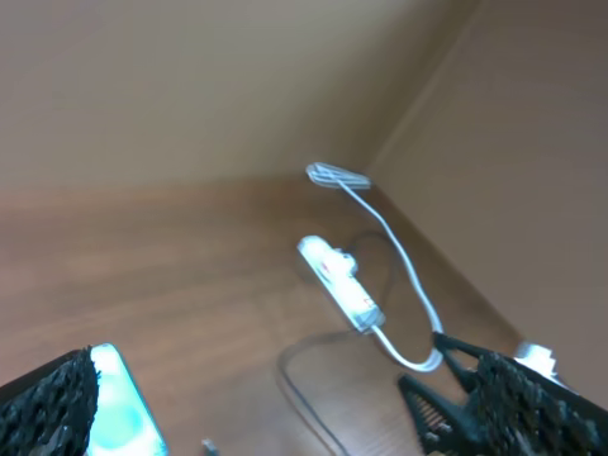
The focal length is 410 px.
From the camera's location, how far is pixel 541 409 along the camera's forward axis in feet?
0.248

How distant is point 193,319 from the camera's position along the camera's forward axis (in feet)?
1.905

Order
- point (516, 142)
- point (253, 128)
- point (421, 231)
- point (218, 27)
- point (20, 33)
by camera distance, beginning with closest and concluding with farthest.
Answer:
point (20, 33), point (218, 27), point (253, 128), point (516, 142), point (421, 231)

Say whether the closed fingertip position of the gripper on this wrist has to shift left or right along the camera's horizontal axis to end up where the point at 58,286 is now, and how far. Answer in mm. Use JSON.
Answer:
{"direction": "left", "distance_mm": 319}

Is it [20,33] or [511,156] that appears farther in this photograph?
[511,156]

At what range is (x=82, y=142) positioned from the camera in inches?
24.22

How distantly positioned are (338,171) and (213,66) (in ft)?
1.602

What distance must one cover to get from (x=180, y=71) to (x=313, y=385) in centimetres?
50.8

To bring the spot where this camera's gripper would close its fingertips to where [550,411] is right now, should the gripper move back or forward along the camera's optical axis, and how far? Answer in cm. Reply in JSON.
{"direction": "back", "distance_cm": 2.2}

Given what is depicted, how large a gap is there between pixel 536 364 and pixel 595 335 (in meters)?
0.584

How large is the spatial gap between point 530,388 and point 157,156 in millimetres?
722

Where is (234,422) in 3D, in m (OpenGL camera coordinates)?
(-0.085, -0.239, -0.500)

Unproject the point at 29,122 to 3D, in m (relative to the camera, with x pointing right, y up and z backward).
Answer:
(-0.373, 0.144, -0.546)

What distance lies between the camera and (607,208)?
77.5 centimetres

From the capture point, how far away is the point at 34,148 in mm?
579

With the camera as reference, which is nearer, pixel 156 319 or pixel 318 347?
pixel 156 319

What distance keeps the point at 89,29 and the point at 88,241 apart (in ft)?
0.948

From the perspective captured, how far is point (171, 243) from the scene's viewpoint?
2.191 ft

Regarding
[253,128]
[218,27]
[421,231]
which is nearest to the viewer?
[218,27]

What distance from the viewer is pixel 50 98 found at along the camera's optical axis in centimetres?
54.0

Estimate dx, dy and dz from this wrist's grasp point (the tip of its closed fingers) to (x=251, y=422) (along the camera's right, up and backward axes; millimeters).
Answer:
(-63, -209, -414)

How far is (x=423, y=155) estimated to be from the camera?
1.030m

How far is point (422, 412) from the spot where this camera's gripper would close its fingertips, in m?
0.373

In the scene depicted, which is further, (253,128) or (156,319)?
(253,128)

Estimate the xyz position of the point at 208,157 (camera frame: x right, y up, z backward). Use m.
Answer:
(-0.185, 0.136, -0.791)

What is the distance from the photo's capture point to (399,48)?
877 mm

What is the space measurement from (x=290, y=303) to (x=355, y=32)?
0.513 meters
